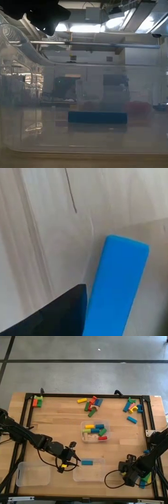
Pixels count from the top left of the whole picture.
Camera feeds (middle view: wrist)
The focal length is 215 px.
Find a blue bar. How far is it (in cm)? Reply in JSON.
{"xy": [116, 298], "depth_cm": 11.9}
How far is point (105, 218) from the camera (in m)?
0.127
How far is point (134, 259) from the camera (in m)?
0.115
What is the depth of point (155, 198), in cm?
12.2
